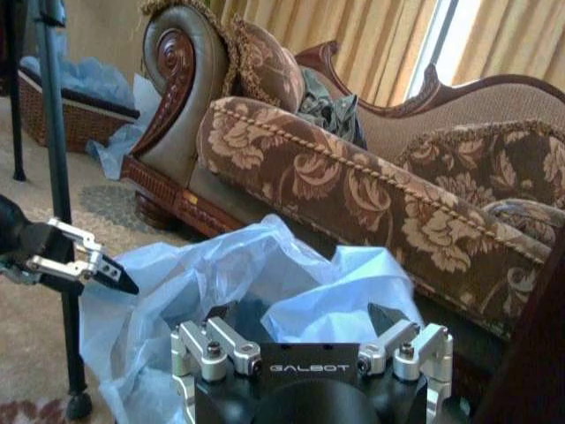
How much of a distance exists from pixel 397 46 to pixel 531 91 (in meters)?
0.93

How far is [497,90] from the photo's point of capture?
152.0 cm

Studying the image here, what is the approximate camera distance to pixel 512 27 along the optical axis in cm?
193.2

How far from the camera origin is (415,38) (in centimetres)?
211.5

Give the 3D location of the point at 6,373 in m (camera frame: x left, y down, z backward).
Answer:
(0.453, 0.189, -0.464)

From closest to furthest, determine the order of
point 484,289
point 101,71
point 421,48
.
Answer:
point 484,289 → point 101,71 → point 421,48

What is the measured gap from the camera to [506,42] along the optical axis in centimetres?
194.9

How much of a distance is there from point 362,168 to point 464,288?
35.0 cm

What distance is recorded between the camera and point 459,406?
854 mm

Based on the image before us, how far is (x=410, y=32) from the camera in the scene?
2121 millimetres

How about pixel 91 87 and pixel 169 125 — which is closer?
pixel 169 125

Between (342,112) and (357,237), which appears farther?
(342,112)

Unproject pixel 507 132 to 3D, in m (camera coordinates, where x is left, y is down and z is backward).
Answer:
(-1.002, -0.291, -1.287)

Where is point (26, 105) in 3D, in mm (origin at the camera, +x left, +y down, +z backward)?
(1119, -363, -1226)

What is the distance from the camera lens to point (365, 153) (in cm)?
83.1

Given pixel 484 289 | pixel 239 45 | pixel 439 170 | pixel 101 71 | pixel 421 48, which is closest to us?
pixel 484 289

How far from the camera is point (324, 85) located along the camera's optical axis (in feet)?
5.45

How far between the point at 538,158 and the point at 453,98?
0.48 m

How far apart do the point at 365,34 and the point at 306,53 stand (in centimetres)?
76.1

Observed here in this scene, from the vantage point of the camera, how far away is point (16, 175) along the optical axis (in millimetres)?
940

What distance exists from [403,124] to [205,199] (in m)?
1.17

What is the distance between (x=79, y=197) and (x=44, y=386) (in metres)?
0.71
